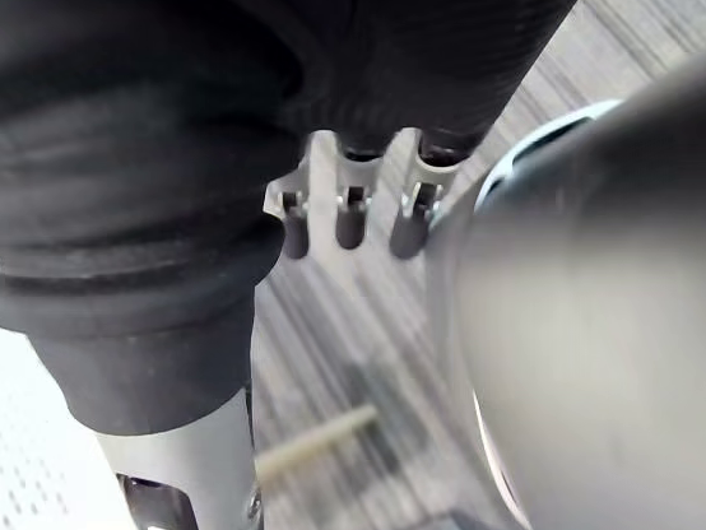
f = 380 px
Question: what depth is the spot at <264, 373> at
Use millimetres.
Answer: roughly 710 mm

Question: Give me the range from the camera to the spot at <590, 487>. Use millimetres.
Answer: roughly 62 mm

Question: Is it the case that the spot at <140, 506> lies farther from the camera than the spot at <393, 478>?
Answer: no

